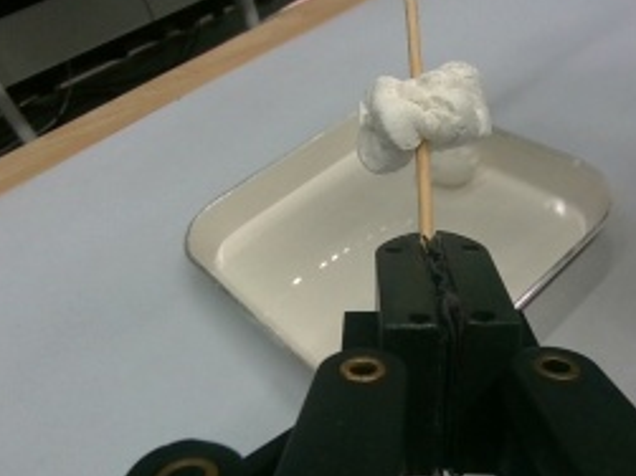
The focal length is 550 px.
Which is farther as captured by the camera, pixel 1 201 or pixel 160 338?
pixel 1 201

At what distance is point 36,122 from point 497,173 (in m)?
1.861

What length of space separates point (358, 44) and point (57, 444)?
1.062 feet

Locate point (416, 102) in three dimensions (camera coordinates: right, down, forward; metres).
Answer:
(0.026, -0.035, 0.143)

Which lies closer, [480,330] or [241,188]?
[480,330]

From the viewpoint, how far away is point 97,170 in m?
0.363

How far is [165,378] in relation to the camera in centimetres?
23.0

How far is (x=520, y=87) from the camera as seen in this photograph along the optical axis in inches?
12.79

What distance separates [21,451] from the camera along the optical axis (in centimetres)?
22.1

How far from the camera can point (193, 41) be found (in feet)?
6.892

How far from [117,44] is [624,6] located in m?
1.966

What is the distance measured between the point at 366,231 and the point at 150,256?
111 millimetres

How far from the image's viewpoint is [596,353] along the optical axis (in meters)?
0.190

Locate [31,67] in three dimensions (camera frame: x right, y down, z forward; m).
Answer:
(-0.760, -0.456, 1.575)

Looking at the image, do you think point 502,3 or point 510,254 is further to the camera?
point 502,3

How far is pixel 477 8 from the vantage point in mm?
414

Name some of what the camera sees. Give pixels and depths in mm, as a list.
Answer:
- white marshmallow (421, 117): 138 mm

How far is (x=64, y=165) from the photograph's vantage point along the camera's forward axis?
1.236 ft
